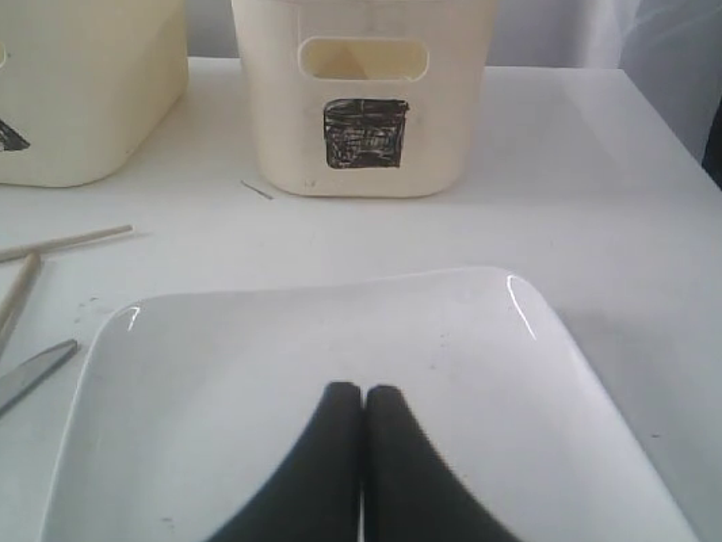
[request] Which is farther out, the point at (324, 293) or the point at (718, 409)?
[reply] point at (324, 293)
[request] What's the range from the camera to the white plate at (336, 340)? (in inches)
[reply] 14.6
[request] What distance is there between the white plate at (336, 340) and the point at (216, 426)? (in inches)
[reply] 3.2
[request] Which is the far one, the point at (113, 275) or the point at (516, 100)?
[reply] point at (516, 100)
